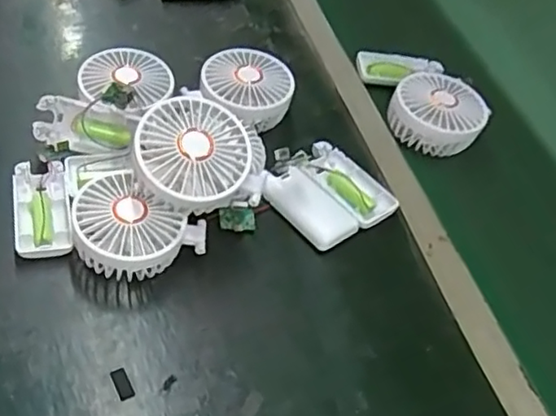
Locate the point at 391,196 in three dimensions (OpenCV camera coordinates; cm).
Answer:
(9.6, -1.0, 57.3)

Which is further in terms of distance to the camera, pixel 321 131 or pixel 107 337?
pixel 321 131

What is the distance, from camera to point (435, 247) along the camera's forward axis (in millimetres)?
564

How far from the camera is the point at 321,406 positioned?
448mm

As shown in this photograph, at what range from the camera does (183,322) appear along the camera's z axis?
1.529ft

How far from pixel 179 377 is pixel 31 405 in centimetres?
10.5

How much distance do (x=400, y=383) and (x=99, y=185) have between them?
27.2 cm

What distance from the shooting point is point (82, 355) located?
0.426 meters

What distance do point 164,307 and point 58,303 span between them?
0.081 meters

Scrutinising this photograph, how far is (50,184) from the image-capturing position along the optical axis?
504 millimetres

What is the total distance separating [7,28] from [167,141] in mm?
313

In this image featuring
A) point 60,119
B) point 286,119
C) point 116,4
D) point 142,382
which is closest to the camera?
point 142,382

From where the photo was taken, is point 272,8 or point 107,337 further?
point 272,8

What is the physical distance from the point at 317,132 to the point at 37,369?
34.1 centimetres

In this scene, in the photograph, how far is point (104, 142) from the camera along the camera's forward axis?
20.99 inches

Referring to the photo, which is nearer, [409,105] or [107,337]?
[107,337]

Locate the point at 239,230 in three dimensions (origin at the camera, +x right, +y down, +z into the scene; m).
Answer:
(-0.034, 0.019, 0.528)

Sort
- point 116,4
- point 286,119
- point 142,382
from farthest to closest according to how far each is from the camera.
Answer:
point 116,4
point 286,119
point 142,382

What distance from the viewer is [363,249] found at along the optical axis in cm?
54.5

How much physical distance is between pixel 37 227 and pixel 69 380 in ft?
0.420

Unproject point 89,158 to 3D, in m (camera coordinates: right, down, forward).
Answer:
(-0.164, -0.044, 0.524)

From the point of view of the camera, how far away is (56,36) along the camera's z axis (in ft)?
2.105

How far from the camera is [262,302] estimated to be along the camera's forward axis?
1.619ft
